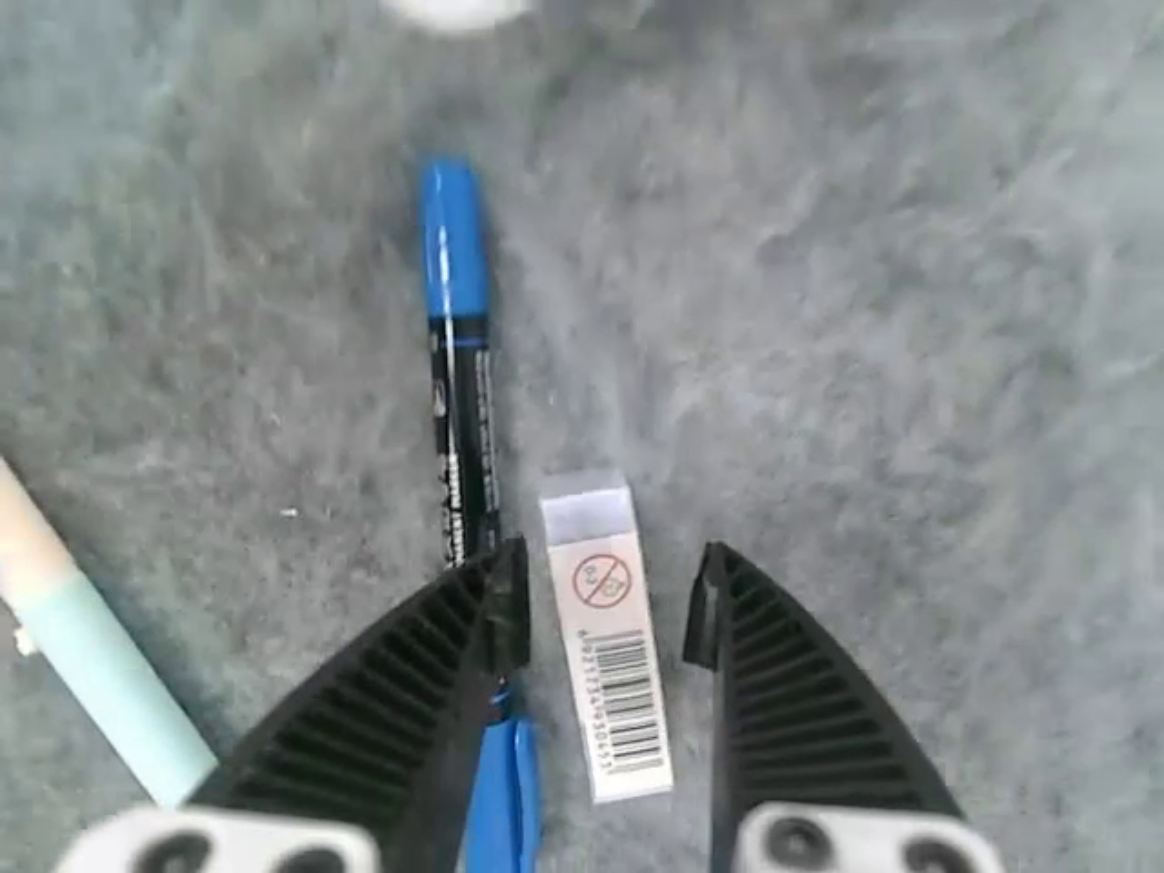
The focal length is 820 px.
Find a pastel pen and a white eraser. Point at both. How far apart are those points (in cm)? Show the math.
Pastel pen: pixel (91, 664), depth ~ 14.9 cm
White eraser: pixel (604, 675), depth ~ 15.5 cm
Offset across the image ~ 9.3 cm
Depth offset = 15.5 - 14.9 = 0.6 cm
Distance = sqrt(offset across the image**2 + depth offset**2) = sqrt(9.3**2 + 0.6**2) = 9.3 cm
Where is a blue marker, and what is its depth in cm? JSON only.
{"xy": [457, 364], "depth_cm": 14.1}
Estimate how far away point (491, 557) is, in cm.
12.4
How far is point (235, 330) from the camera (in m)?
0.146
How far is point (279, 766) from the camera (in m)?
0.084
